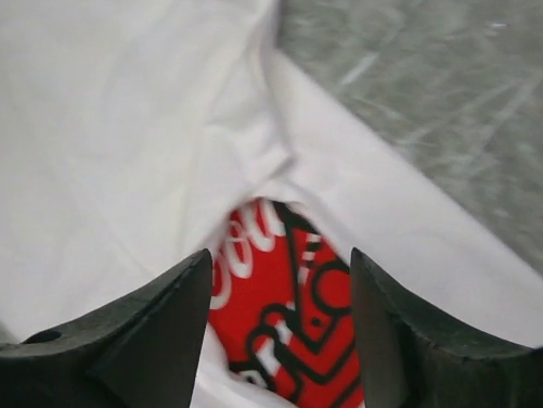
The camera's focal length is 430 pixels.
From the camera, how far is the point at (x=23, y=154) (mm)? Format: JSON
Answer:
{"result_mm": 301}
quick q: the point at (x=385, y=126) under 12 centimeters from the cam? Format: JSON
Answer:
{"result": false}
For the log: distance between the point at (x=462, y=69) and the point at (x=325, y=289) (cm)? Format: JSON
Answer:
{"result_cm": 18.1}
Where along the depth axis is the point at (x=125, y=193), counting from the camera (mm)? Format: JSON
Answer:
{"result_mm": 297}
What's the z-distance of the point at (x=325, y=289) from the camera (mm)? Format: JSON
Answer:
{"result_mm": 294}
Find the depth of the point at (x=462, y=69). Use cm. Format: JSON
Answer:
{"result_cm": 29.1}
